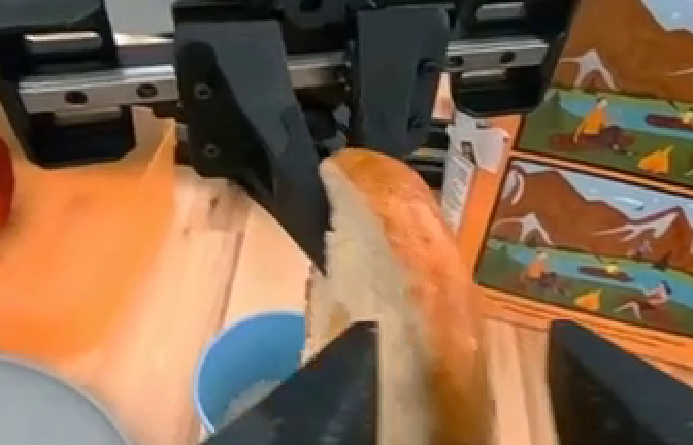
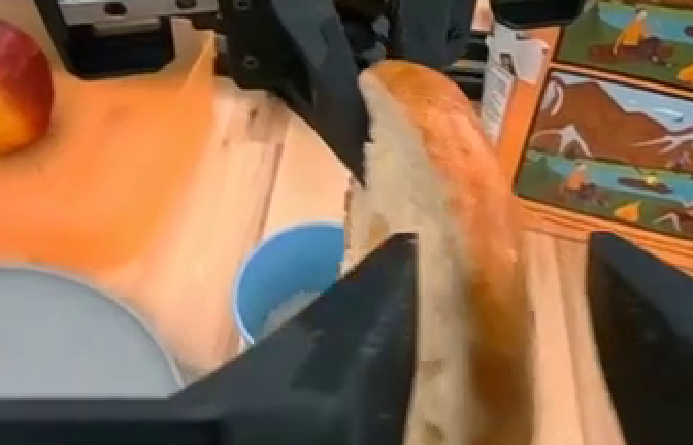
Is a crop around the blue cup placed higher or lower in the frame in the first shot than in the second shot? lower
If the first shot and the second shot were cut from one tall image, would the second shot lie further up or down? down
